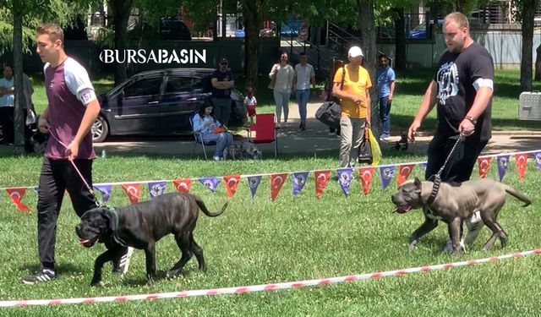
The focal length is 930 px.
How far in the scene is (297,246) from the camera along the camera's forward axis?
8.09 m

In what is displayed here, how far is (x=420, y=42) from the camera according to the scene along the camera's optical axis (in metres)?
40.5

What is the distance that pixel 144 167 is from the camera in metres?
14.4

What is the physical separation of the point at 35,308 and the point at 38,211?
122cm

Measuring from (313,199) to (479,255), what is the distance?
3.52 m

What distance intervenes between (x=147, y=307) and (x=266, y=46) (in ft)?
102

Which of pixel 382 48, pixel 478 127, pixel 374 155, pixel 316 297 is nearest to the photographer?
pixel 316 297

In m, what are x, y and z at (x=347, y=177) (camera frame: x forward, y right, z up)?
(10.08, 0.83, -0.20)

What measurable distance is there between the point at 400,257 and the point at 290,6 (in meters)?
20.5

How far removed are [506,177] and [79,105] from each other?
690 cm

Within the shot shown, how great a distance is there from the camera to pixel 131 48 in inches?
1310

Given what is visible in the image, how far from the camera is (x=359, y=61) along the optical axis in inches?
480

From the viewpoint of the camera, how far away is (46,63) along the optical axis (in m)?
7.07

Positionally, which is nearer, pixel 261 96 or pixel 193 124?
pixel 193 124

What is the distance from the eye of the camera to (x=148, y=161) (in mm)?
15453

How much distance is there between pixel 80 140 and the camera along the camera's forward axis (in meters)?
6.74

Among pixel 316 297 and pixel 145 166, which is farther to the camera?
pixel 145 166

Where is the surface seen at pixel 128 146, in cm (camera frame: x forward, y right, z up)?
(1919, -292, 24)

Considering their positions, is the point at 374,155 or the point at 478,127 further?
the point at 374,155

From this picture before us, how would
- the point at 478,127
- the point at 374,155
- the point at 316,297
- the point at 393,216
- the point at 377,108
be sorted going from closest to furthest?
the point at 316,297
the point at 478,127
the point at 393,216
the point at 374,155
the point at 377,108

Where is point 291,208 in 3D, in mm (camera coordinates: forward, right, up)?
(10117, 225, -542)

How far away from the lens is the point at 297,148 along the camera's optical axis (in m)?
18.3

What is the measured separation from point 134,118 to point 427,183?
13.5 m
